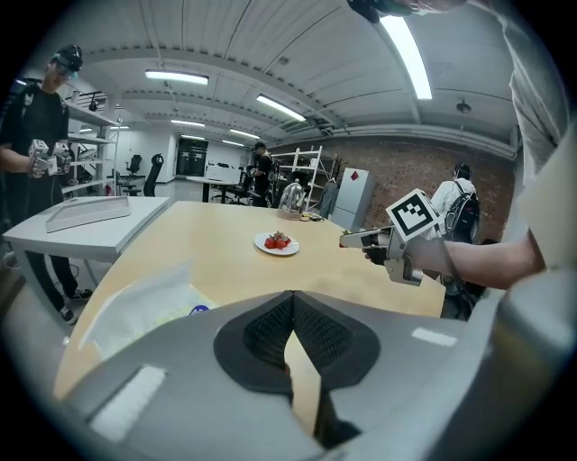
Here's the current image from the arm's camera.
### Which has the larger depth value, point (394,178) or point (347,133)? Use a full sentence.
Depth comparison of point (394,178) and point (347,133): the farther is point (347,133).

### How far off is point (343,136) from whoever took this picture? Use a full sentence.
From the lens, point (343,136) is about 2.99 meters away.

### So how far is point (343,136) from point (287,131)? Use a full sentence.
The 3D distance between point (343,136) and point (287,131) comes to 1.89 meters.

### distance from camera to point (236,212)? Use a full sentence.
Relative to the camera, point (236,212) sits at a depth of 0.70 meters.

